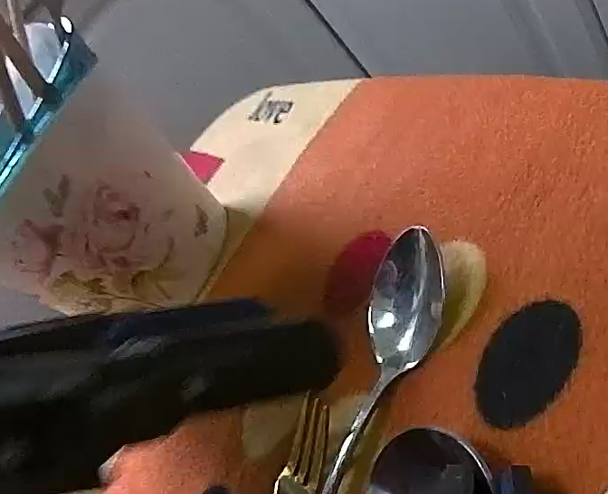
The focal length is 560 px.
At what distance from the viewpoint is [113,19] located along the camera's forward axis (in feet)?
2.200

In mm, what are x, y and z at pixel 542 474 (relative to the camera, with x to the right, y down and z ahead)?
(53, 52, 112)

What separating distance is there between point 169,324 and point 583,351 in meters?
0.126

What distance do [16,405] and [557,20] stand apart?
0.570m

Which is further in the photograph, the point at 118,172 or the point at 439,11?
the point at 439,11

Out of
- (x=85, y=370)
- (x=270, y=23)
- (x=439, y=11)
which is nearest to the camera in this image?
(x=85, y=370)

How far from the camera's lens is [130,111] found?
0.255m

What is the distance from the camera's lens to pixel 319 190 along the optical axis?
253 mm

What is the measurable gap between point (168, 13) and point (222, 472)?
67.3 cm

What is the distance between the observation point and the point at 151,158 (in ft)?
0.848

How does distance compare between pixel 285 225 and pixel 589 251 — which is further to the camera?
pixel 285 225

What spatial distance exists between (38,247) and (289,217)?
0.116 meters

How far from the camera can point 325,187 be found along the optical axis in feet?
0.822

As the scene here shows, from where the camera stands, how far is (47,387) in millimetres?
89

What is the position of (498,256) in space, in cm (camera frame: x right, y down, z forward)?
(5.8, 0.2, 16.0)

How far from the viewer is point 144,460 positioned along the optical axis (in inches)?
9.14

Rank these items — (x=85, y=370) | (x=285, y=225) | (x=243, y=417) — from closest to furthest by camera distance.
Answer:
(x=85, y=370)
(x=243, y=417)
(x=285, y=225)

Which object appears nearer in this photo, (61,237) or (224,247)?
(61,237)

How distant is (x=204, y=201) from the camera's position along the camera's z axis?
0.288m

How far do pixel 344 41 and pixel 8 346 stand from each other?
0.786m

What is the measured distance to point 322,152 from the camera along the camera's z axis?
0.274 metres

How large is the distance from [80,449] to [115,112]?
189 mm

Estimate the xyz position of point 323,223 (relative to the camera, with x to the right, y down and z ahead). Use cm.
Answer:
(0.8, -1.0, 23.4)
